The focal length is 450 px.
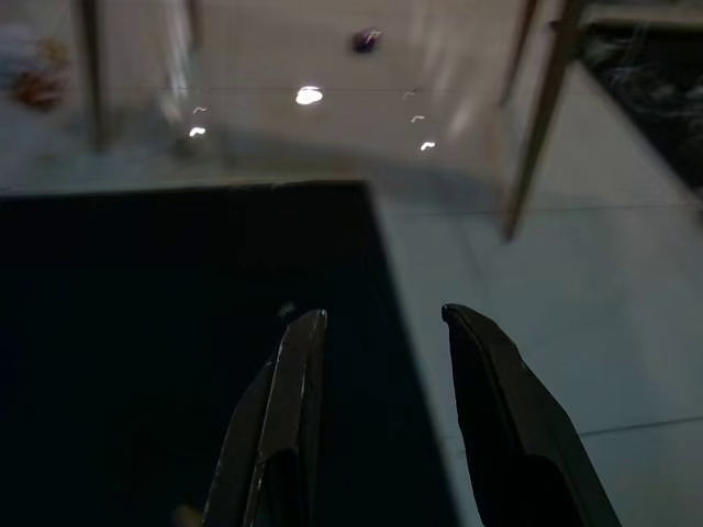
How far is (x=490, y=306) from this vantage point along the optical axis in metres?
0.95

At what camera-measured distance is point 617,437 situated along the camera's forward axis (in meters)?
0.83

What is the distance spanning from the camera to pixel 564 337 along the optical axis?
92.3cm

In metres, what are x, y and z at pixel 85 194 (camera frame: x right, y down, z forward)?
(-0.603, -0.144, 0.996)

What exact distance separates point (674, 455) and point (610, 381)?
6.10 inches

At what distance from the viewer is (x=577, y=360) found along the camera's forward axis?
0.90m

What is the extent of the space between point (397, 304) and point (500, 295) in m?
0.23

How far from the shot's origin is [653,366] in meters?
0.91

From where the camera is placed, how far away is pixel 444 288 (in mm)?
964

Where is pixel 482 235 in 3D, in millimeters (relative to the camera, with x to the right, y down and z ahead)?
(311, -56, 1073)

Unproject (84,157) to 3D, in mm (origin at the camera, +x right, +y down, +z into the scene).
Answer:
(-650, -245, 1070)

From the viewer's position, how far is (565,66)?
825mm

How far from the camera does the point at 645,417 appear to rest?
2.789ft

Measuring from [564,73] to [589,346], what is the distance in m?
0.54

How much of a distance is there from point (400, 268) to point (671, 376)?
1.927ft

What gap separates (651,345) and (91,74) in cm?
132.0

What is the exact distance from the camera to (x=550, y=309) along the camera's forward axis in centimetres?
96.2
